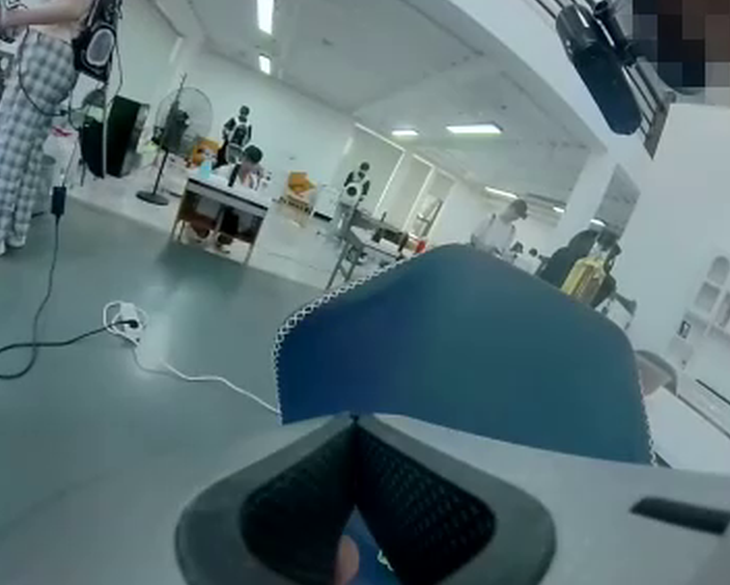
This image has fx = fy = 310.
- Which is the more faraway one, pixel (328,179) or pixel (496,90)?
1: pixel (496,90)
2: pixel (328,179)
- 2
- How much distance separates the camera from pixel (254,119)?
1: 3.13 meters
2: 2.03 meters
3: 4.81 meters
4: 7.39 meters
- 3
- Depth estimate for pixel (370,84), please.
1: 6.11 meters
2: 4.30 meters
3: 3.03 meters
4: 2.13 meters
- 2
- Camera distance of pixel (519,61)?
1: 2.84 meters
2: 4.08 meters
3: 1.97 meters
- 3
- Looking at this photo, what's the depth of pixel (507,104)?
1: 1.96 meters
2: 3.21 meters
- 2
